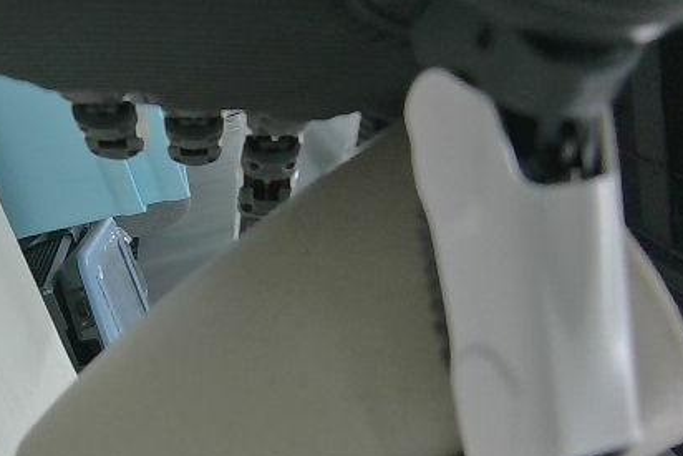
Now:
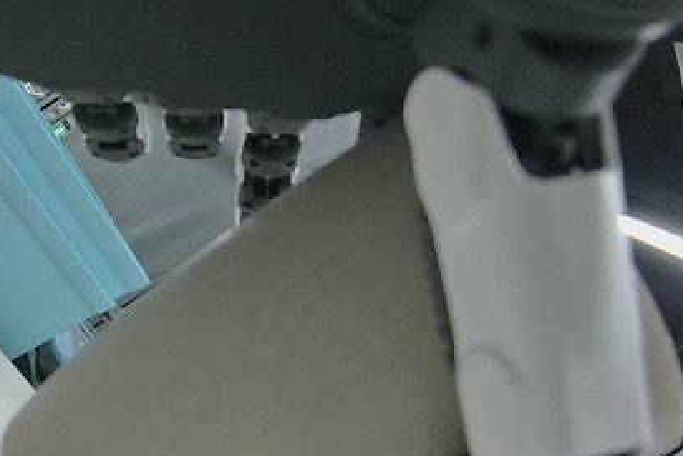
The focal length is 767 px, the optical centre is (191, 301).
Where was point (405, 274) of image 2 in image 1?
moved
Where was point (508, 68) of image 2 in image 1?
on the gripper
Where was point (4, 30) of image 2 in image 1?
on the gripper
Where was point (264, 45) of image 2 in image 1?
on the gripper
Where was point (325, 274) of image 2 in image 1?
moved
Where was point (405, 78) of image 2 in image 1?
on the gripper
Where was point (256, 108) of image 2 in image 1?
on the gripper
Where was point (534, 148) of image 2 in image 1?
on the gripper
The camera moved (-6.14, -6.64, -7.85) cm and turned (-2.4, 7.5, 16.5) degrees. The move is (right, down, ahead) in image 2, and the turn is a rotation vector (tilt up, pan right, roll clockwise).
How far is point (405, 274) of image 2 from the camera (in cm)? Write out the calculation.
Same point in image 1: it moved, so can't triangulate
Depth by eye ≈ 10.2 cm
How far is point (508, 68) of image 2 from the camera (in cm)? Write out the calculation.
Same point in image 1: it moves with the camera, so can't triangulate
Depth by eye ≈ 6.8 cm
